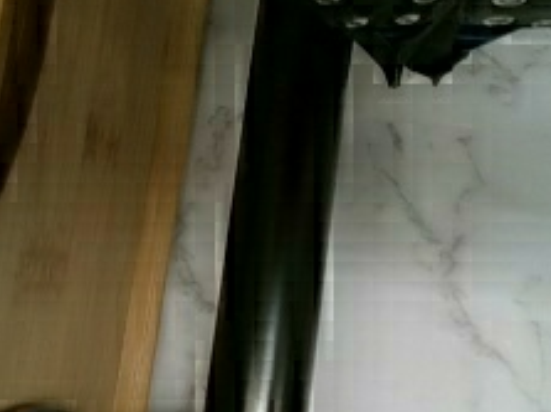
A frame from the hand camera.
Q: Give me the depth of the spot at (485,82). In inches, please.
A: It's 8.9 inches away.
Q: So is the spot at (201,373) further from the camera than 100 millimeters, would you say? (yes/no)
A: Yes
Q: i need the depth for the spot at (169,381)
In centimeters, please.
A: That's 22.6 centimeters.
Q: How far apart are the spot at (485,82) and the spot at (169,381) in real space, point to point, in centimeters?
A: Looks like 12.9 centimeters.
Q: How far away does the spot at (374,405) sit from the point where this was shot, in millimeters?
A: Roughly 216 millimeters from the viewpoint.
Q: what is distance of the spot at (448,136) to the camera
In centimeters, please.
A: It's about 22.6 centimeters away.
